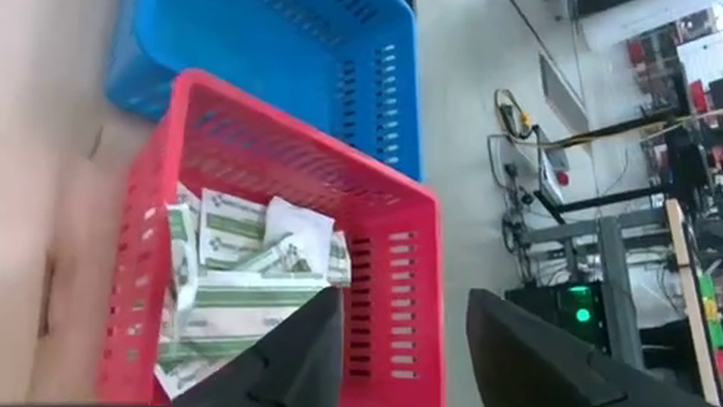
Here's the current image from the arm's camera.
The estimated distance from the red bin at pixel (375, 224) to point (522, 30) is 3.91 metres.
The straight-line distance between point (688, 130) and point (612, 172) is 1.10 metres.
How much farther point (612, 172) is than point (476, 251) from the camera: 1.35 metres.
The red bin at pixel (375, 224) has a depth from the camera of 0.26 metres.
